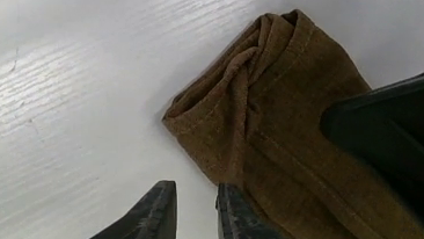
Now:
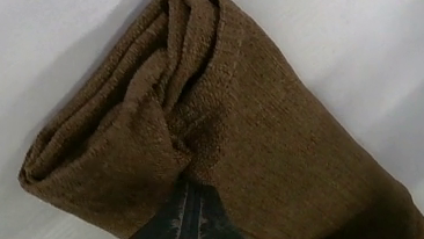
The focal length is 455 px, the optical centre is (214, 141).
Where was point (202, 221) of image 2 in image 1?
on the gripper
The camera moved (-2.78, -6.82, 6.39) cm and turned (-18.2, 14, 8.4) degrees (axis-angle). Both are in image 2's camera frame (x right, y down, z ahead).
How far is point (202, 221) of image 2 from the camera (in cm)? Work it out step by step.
In image 1: it moves with the camera, so can't triangulate
Depth by eye ≈ 10.6 cm
